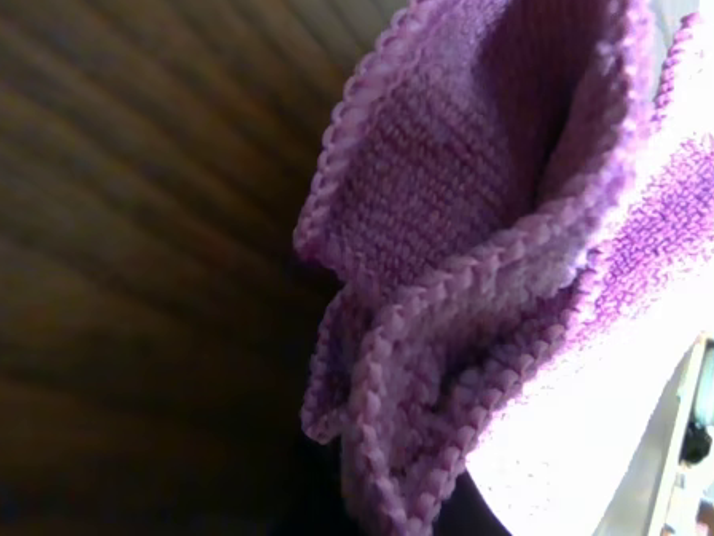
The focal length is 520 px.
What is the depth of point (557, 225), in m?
0.060
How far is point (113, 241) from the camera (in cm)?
5.5
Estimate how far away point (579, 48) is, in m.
0.067
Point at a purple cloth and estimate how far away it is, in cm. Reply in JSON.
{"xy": [520, 200], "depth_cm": 7.5}
